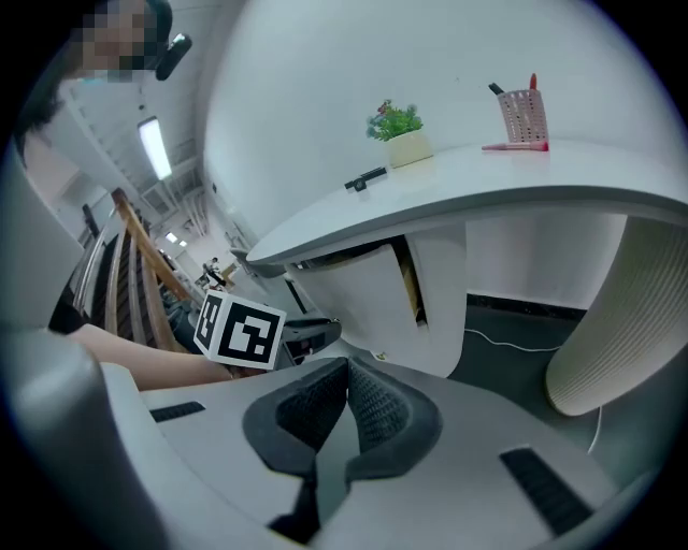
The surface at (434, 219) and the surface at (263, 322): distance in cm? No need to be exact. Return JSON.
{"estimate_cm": 17}

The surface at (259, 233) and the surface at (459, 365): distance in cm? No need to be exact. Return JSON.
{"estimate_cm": 252}

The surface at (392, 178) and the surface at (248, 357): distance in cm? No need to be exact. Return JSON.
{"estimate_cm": 31}

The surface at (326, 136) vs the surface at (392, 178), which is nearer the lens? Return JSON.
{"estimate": "surface at (392, 178)"}

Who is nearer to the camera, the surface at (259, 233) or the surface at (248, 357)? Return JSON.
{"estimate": "surface at (248, 357)"}

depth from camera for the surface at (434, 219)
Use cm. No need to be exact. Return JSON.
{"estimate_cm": 9}

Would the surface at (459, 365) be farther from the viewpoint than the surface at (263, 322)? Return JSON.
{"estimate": true}

